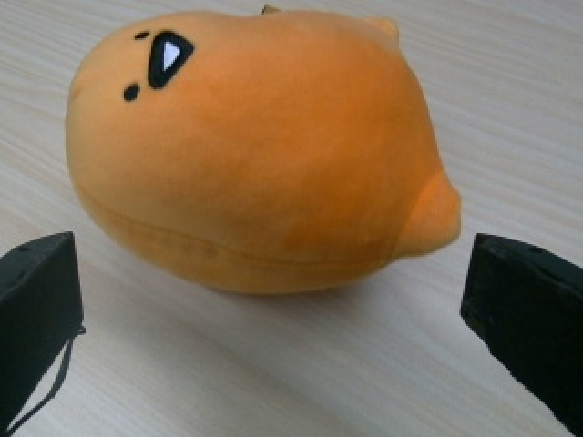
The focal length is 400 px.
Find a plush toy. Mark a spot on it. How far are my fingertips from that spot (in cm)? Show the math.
Where the fingertips would meet: pixel (267, 241), depth ~ 11.2 cm
Plush toy: pixel (259, 144), depth ~ 11.4 cm
Forward = object depth - fingertip depth = 11.4 - 11.2 = 0.2 cm
Right of the fingertips ~ -0.2 cm
Down from the fingertips ~ -2.8 cm
Total distance = sqrt(forward**2 + right**2 + down**2) = sqrt(0.2**2 + (-0.2)**2 + (-2.8)**2) = 2.8 cm
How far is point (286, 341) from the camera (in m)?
0.18
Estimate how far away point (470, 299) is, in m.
0.09
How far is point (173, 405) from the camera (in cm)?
17.0
